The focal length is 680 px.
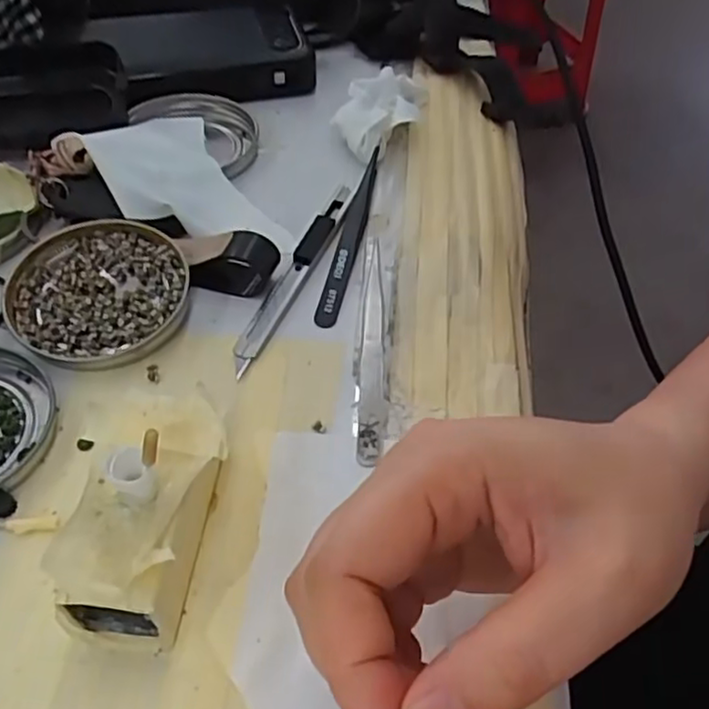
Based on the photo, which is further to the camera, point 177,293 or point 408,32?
point 408,32

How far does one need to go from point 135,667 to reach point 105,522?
0.161 feet

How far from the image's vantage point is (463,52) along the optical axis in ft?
1.57

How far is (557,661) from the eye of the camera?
13.7cm

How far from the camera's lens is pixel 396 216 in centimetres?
36.8

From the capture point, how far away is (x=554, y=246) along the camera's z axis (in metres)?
1.36

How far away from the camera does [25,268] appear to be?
31.9 cm

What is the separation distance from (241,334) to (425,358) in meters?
0.08

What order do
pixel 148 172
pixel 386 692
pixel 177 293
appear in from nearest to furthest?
pixel 386 692
pixel 177 293
pixel 148 172

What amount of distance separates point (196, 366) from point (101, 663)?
5.00 inches

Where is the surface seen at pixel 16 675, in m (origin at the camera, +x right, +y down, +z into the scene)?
(-0.108, 0.103, 0.210)

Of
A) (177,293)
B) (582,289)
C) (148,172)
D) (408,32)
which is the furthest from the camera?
(582,289)

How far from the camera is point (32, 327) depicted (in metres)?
0.30

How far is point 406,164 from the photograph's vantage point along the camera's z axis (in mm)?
401

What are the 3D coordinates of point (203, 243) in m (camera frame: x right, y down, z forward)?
(-0.072, -0.052, 0.333)

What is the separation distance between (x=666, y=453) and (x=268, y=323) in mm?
182

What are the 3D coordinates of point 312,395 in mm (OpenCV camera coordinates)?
(-18, 18, 289)

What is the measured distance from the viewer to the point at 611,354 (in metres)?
1.43

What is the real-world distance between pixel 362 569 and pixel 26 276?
0.24m

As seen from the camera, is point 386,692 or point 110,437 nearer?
point 386,692

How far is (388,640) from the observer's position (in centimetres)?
14.5

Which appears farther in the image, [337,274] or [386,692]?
[337,274]
